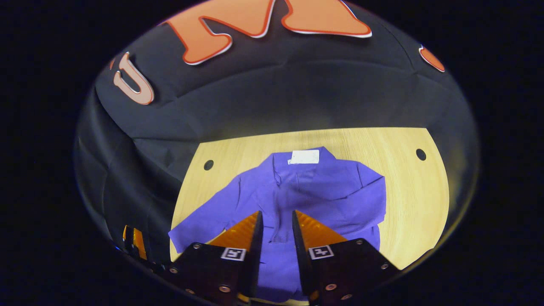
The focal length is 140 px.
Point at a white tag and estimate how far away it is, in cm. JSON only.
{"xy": [304, 157], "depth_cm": 42.0}
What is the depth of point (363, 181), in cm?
31.9
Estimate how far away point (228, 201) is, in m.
0.401
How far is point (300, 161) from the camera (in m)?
0.414
